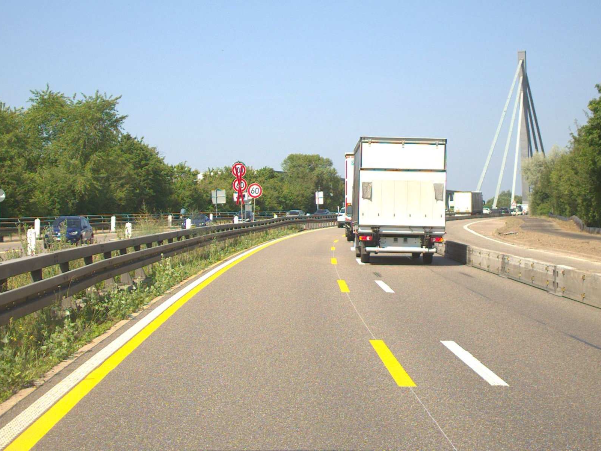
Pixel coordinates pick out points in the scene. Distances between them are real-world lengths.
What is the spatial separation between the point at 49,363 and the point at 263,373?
6.36ft

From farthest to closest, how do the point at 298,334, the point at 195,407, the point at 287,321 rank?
the point at 287,321 → the point at 298,334 → the point at 195,407

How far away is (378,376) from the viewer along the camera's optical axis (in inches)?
455

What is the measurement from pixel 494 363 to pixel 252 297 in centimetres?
888

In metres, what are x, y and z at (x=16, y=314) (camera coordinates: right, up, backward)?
(-2.68, -0.83, -12.11)

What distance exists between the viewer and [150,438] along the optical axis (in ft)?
27.3

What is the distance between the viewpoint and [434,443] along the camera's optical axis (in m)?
8.31

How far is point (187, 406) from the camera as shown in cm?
970

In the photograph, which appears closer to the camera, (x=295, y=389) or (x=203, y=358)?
(x=295, y=389)

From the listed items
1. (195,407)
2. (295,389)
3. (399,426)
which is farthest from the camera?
(295,389)

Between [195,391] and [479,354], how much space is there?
4060mm

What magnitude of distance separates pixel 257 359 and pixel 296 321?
417 centimetres

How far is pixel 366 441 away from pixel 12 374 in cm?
338

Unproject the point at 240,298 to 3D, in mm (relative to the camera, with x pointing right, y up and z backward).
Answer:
(-954, -1164, -20564)

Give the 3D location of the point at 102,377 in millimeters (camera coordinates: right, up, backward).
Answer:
(-1731, -1322, -11237)

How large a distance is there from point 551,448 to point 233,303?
1181cm

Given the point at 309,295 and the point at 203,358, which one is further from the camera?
the point at 309,295

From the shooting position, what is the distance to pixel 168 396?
1017 centimetres

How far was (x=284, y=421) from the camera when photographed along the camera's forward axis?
910 centimetres

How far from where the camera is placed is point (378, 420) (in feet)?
30.2

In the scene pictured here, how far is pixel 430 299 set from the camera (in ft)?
68.9

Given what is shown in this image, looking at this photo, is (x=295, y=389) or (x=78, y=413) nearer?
(x=78, y=413)

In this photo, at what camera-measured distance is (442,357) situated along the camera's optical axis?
13.1m
